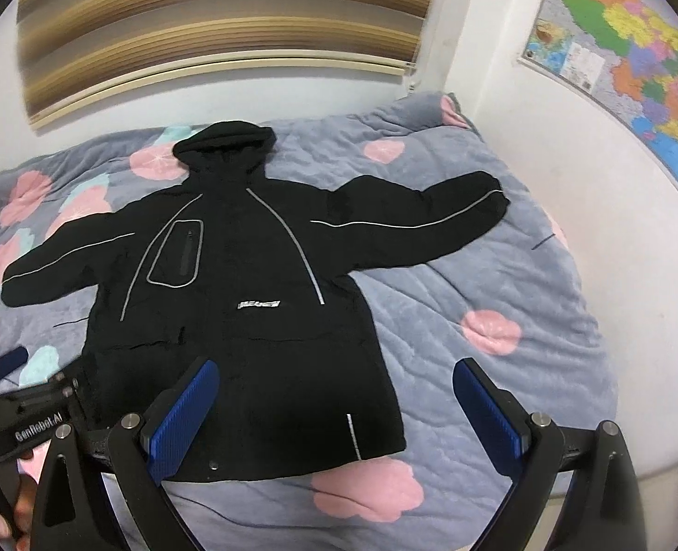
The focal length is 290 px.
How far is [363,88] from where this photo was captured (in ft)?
2.90

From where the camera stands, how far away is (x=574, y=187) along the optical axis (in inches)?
23.46

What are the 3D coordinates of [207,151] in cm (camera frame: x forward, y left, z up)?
(68.3, 36.4, 34.7)

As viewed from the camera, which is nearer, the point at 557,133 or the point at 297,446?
the point at 297,446

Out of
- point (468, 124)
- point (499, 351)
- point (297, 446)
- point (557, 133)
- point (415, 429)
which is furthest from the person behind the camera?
point (468, 124)

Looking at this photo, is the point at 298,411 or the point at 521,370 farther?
the point at 521,370

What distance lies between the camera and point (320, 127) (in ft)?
2.77

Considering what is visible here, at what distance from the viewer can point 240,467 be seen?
31.5 cm

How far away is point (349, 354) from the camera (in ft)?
1.47

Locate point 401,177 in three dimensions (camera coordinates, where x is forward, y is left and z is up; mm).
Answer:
(727, -168, 263)

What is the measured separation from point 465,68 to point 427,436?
3.436ft

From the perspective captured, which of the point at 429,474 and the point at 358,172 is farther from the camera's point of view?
the point at 358,172

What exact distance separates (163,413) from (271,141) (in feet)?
2.51

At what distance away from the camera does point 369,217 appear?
0.62 meters

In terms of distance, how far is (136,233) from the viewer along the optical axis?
20.53 inches

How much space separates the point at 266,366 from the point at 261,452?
13.5 centimetres

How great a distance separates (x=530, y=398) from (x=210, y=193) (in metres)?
0.85

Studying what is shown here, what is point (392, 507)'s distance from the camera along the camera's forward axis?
31.1 centimetres

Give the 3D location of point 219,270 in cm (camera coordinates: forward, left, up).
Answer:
(51.7, 23.0, 0.9)

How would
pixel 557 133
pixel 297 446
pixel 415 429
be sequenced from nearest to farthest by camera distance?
1. pixel 297 446
2. pixel 415 429
3. pixel 557 133

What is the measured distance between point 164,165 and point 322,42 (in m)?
0.62

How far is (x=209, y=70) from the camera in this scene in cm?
63.7

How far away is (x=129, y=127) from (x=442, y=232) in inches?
40.78
